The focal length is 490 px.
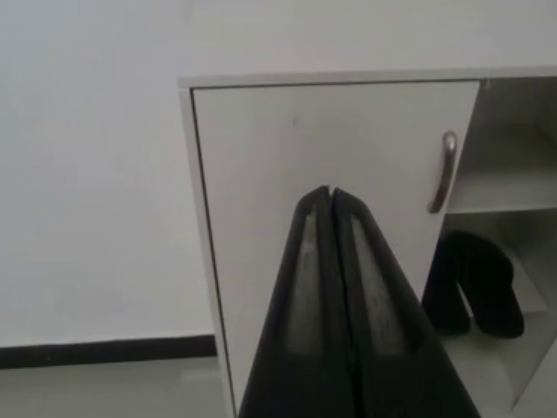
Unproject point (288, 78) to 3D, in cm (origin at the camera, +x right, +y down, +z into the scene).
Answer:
(0.8, -10.0, 37.9)

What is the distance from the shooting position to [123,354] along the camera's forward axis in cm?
100.8

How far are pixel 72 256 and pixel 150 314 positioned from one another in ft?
0.640

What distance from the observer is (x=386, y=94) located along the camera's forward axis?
397 mm

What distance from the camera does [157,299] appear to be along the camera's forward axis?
3.052 feet

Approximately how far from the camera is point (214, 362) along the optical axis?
1027 millimetres

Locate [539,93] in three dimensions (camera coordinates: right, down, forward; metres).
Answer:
(0.390, -0.173, 0.723)

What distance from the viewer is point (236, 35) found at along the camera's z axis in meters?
0.444

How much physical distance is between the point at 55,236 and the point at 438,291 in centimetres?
62.1

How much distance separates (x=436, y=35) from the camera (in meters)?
0.445

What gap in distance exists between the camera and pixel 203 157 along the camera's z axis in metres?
0.413

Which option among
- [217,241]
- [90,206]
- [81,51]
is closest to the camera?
[217,241]

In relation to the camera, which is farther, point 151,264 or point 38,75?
point 151,264

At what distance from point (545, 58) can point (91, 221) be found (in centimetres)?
67.8

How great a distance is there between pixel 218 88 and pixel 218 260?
0.591 ft

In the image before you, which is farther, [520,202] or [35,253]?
[35,253]

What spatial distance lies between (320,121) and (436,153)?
0.115 m

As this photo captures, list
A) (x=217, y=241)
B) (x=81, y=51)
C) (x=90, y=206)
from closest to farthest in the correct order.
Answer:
(x=217, y=241) < (x=81, y=51) < (x=90, y=206)

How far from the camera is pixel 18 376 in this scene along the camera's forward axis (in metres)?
1.006

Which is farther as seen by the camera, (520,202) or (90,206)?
(90,206)

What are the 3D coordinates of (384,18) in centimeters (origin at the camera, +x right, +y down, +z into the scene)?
(10.4, -18.7, 48.4)

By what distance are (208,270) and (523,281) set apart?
21.37 inches

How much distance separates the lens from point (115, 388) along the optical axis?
987 mm
